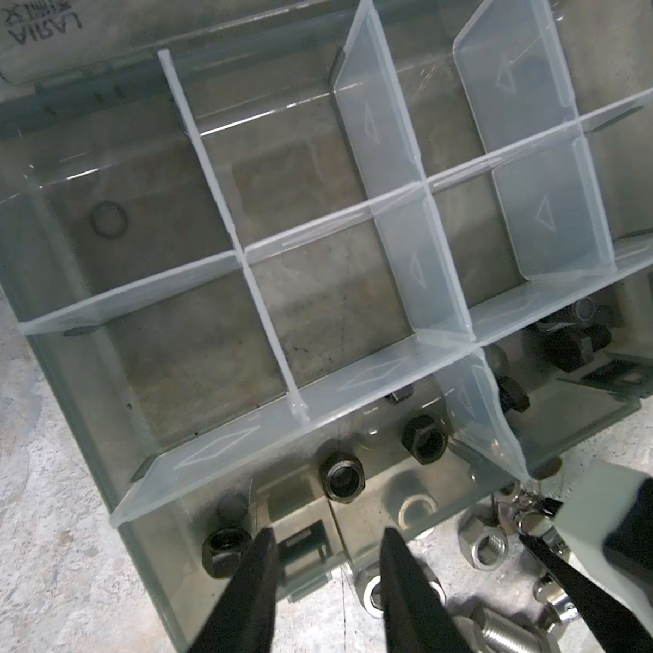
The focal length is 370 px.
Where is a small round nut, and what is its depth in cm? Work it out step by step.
Location: (482, 540)
Edges: (459, 533), (505, 557)
Size in the image = √((505 − 459)² + (557 − 533)²) = 52 px
Real size ≈ 2.8 cm
Distance from the camera = focal length × real size / size in the image = 370 × 2.8 / 52 = 19.9 cm
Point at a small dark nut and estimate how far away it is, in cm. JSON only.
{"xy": [225, 545], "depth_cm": 17.2}
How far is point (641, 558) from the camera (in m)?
0.102
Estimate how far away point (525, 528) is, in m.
0.209
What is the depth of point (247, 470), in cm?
18.6
